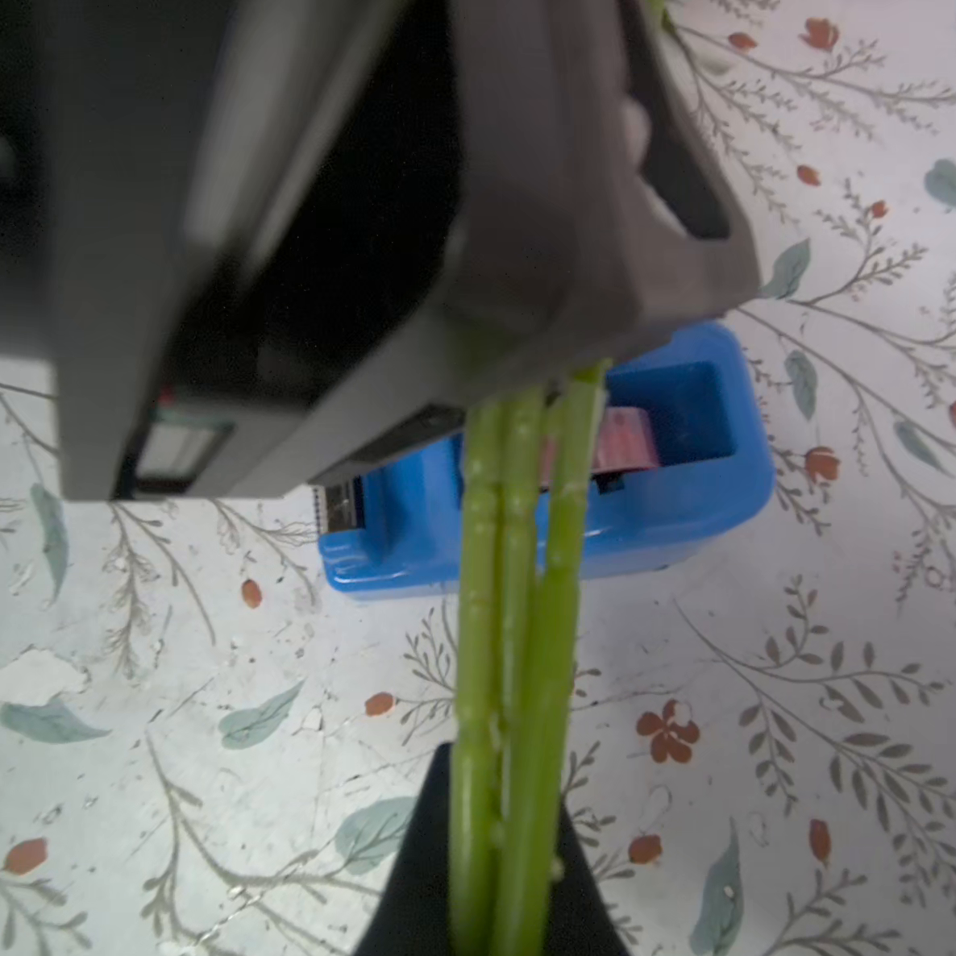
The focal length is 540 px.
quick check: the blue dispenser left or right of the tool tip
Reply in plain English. For the blue dispenser, it's right.
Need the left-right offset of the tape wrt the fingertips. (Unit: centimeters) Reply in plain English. For the tape: 3.1 centimetres right.
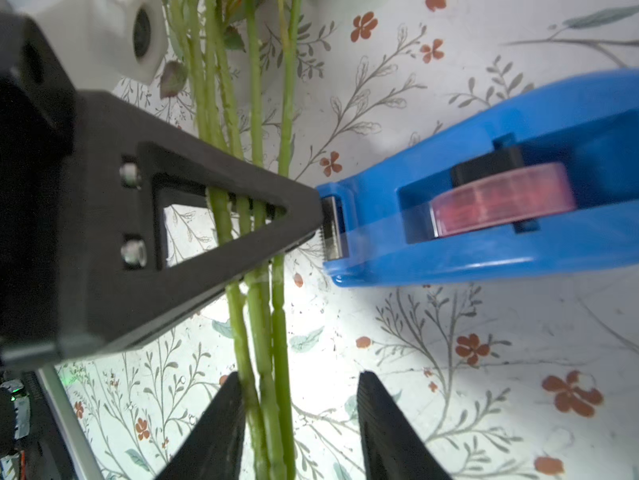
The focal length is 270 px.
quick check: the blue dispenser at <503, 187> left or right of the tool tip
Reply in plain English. For the blue dispenser at <503, 187>, it's right.
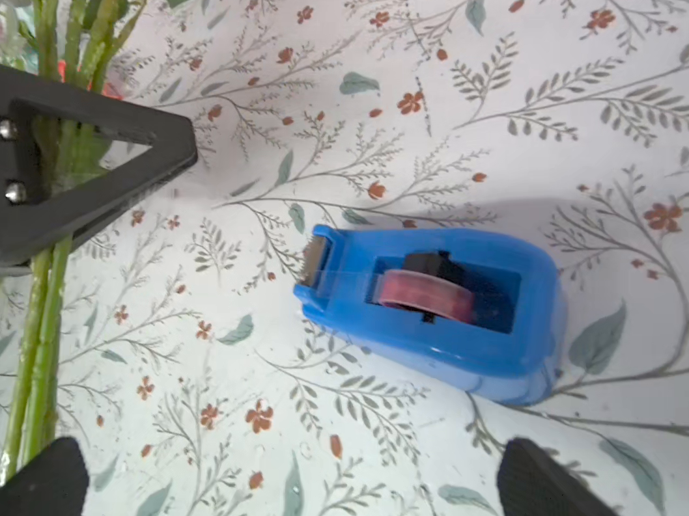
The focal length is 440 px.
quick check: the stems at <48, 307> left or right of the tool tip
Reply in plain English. For the stems at <48, 307>, it's left.
